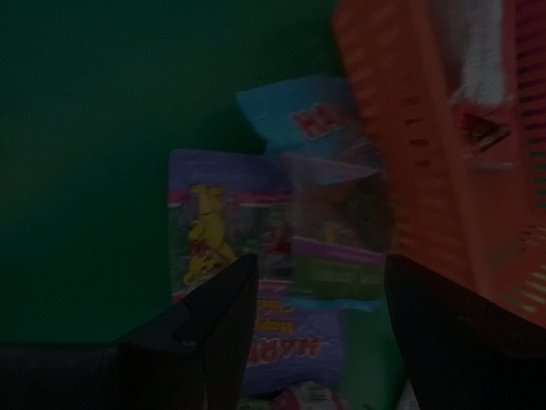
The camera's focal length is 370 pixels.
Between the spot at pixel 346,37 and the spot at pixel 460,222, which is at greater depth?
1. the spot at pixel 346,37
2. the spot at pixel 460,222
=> 1
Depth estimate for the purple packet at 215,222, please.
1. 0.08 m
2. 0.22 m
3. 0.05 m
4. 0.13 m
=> 4
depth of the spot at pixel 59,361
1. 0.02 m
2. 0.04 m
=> 2
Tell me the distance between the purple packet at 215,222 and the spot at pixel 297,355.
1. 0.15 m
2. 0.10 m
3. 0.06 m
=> 3
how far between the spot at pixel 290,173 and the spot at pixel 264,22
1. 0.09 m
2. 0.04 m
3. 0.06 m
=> 3
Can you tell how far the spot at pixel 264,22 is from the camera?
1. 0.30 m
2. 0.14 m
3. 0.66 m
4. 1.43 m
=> 2
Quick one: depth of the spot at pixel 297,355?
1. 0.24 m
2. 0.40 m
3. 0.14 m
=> 3
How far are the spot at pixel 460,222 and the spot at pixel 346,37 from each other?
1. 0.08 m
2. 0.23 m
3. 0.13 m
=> 1
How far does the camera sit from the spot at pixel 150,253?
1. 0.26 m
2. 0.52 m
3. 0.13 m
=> 3
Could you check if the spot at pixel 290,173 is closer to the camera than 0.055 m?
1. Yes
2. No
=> 2
